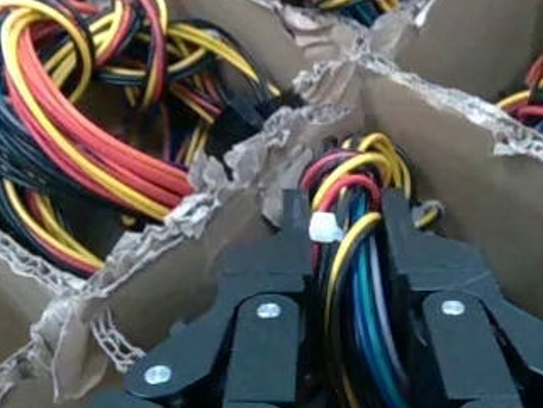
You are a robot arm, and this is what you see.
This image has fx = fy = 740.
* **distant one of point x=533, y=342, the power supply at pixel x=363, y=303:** the power supply at pixel x=363, y=303
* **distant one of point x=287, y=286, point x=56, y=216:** point x=56, y=216
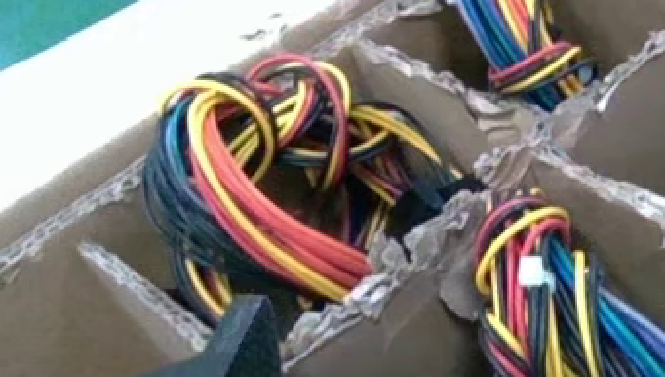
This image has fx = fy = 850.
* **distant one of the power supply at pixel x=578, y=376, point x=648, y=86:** point x=648, y=86
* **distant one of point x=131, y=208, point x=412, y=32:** point x=412, y=32
